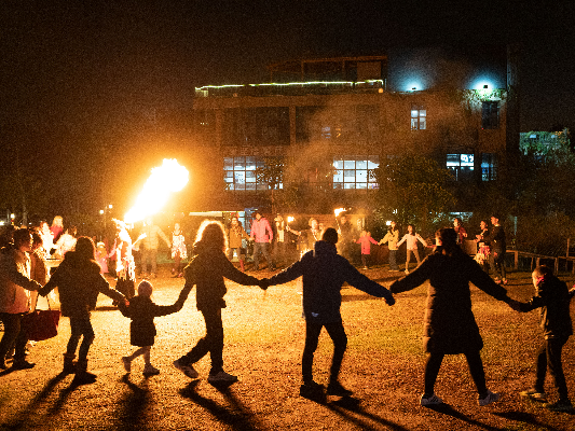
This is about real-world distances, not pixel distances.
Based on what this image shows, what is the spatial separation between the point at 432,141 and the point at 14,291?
2851 centimetres

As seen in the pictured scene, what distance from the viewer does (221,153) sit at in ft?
109

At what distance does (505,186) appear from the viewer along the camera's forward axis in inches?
1188

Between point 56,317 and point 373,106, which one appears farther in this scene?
point 373,106

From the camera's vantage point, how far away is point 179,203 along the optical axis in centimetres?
3229

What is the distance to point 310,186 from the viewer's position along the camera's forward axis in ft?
100

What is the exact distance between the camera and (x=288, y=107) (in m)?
33.5

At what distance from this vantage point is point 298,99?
1304 inches

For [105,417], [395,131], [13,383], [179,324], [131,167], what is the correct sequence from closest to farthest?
[105,417] → [13,383] → [179,324] → [395,131] → [131,167]

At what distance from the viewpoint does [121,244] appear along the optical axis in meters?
11.6

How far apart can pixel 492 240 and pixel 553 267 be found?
523cm

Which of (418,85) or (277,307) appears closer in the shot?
(277,307)

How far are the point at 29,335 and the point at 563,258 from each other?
1530 cm

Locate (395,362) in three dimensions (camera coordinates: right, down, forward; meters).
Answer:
(1.39, 1.89, 6.46)

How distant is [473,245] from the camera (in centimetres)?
1481

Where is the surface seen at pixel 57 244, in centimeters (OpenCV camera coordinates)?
(-526, 65, 1158)

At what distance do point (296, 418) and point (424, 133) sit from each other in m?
28.9

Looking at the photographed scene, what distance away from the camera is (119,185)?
46183mm

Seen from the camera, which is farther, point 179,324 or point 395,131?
point 395,131

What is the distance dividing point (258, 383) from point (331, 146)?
2767 centimetres

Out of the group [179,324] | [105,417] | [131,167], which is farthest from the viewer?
[131,167]

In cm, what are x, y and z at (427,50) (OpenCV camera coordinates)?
(907, -1071, 3248)

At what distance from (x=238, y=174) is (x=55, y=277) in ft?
89.7
